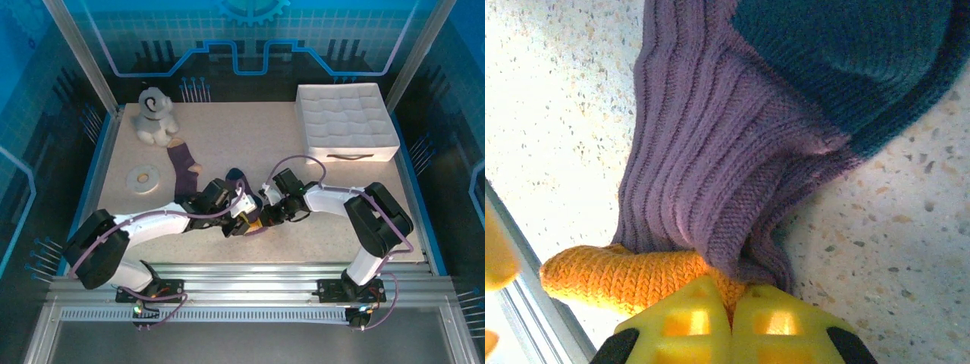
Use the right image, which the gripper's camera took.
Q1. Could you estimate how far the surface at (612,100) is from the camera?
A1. 0.132 m

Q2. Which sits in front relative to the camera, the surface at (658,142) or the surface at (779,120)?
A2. The surface at (779,120)

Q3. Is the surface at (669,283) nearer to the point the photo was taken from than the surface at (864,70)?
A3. No

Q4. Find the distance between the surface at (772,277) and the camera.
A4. 0.088 m

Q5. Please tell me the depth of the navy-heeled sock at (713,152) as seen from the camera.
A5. 0.083 m

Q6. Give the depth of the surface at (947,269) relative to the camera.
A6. 0.068 m

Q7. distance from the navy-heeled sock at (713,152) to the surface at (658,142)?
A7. 0.027 m

